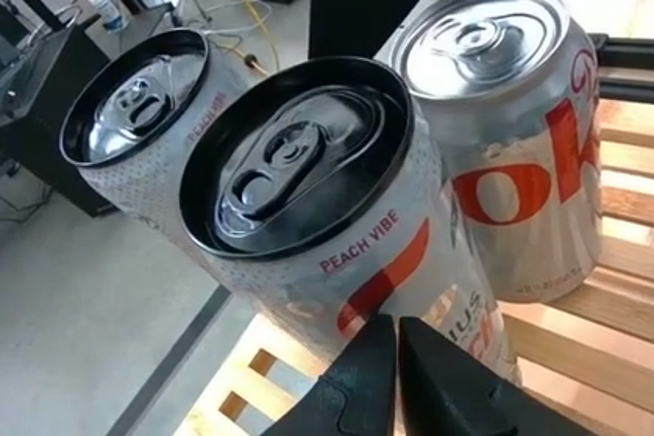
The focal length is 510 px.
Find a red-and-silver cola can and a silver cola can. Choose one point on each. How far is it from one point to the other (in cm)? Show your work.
Red-and-silver cola can: at (322, 218), depth ≈ 9.5 cm
Silver cola can: at (145, 108), depth ≈ 14.5 cm
Offset in the image plane ≈ 6.4 cm
Depth offset = 14.5 - 9.5 = 5.0 cm
Total distance = sqrt(offset in the image plane^2 + depth offset^2) = sqrt(6.4^2 + 5.0^2) = 8.1 cm
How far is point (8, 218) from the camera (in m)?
2.53
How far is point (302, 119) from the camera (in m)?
0.11
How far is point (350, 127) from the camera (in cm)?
10.4
